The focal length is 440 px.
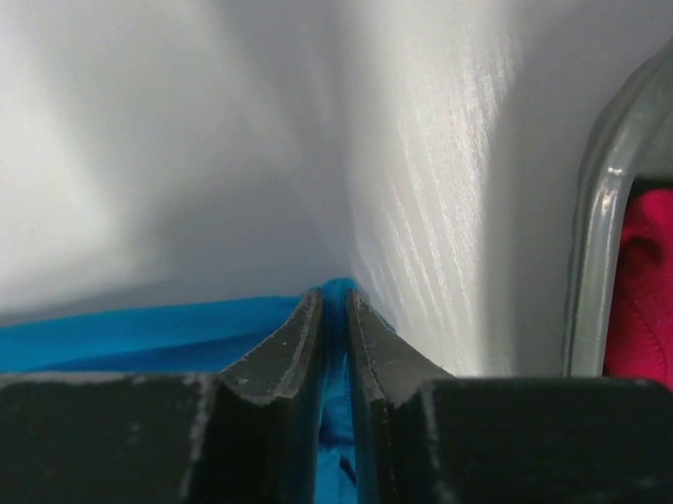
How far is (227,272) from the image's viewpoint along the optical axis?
20.4cm

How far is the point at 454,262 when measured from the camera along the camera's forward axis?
0.602ft

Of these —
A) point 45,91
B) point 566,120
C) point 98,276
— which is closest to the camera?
point 566,120

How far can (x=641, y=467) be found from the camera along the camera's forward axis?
30 mm

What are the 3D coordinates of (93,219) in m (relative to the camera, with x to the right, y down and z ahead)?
(-0.116, -0.015, 0.206)

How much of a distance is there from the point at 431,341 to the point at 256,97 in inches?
5.11

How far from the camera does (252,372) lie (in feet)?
0.264

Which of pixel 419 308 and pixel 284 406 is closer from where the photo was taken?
pixel 284 406

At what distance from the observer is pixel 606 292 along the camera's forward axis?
0.377 ft

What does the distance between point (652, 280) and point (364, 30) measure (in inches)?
5.01

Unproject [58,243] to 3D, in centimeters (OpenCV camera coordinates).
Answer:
(-13.8, -0.4, 21.5)

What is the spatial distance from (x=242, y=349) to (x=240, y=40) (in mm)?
135

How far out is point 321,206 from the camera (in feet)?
0.605

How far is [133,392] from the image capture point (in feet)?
0.112

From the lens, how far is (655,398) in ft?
0.109

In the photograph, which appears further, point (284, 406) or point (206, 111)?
point (206, 111)

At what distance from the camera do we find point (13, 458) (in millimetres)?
31

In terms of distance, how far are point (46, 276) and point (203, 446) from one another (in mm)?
235

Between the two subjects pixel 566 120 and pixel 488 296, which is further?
pixel 488 296

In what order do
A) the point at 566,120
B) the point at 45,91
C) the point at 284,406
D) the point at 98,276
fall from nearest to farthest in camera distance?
the point at 284,406 < the point at 566,120 < the point at 45,91 < the point at 98,276

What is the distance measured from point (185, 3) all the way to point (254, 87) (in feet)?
0.129

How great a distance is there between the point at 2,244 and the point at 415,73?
0.218m

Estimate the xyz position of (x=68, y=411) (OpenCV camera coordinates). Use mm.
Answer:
(-20, 12, 33)
